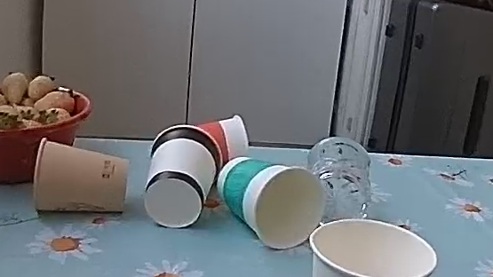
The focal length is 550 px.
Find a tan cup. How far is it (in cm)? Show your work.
Pixel: (79, 178)
Endpoints: (78, 212), (82, 149)
Size in the image = sqrt((82 - 78)^2 + (212 - 149)^2) = 63 px
Physical size ≈ 5.9 cm
Distance from the camera = focal length * physical size / size in the image = 550 * 5.9 / 63 = 51.5 cm
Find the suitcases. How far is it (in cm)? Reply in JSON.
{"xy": [446, 88], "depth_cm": 140.3}
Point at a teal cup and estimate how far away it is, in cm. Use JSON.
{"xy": [273, 201], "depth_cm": 47.3}
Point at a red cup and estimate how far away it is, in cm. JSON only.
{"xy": [219, 132], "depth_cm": 58.5}
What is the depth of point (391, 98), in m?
1.55
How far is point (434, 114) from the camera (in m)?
1.43
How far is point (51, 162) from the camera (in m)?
0.47
